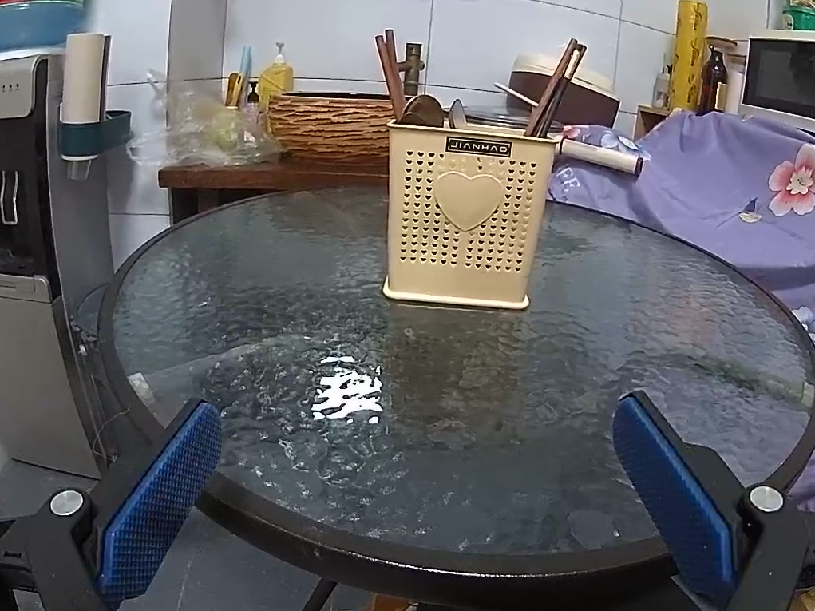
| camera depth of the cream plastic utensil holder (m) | 0.411 |
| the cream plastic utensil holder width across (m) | 0.131 |
